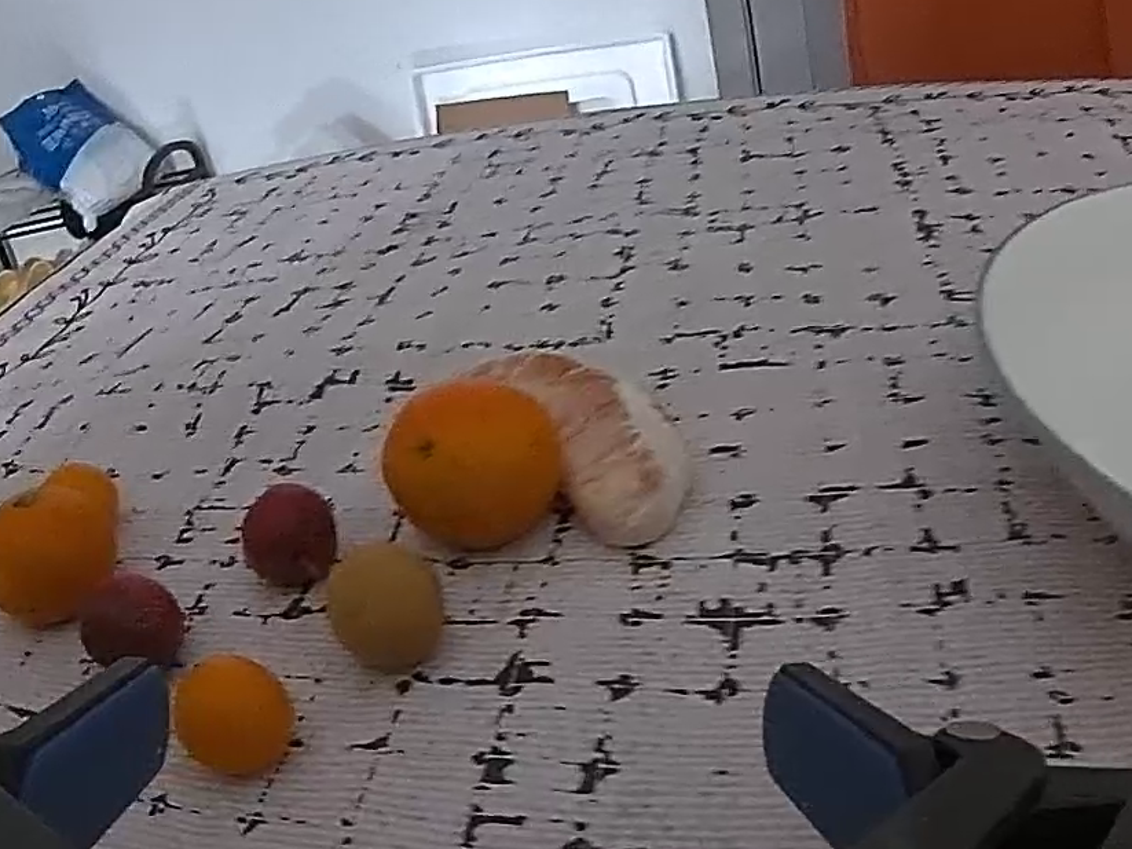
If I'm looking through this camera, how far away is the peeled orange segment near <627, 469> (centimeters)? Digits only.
24.2

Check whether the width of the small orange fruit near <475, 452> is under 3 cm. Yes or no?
No.

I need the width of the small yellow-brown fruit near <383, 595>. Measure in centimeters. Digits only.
2.5

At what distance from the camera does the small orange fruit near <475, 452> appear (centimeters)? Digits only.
23.4

